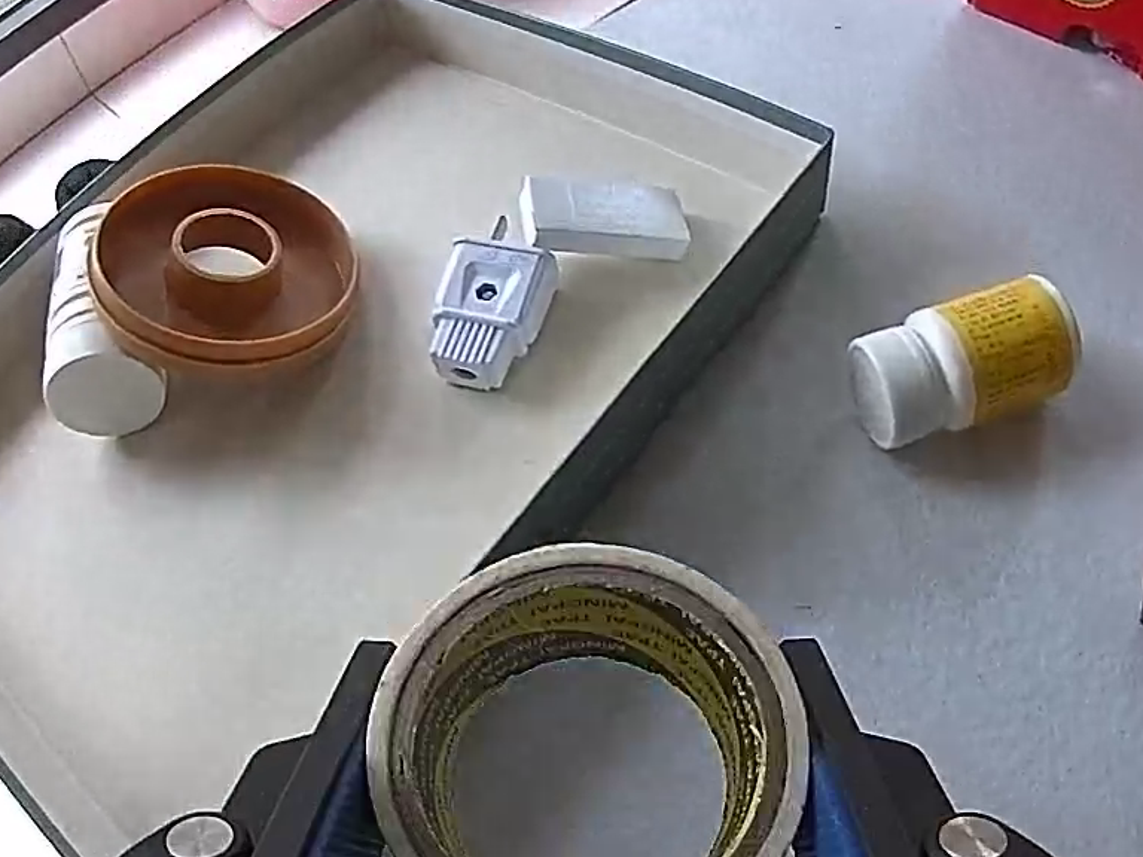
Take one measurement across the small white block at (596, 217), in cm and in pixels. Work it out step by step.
True size ≈ 5.3 cm
Endpoints: (516, 213), (687, 223)
Size in the image = √((687 - 516)² + (223 - 213)²) = 171 px
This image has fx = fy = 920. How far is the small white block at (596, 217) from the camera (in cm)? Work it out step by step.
Distance from the camera = focal length × true size / size in the image = 920 × 5.3 / 171 = 28.5 cm
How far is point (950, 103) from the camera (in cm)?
32.5
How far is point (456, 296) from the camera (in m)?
0.258
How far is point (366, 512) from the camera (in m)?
0.245
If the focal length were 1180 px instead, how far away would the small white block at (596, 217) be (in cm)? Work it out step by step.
Distance from the camera = focal length × true size / size in the image = 1180 × 5.3 / 171 = 36.6 cm
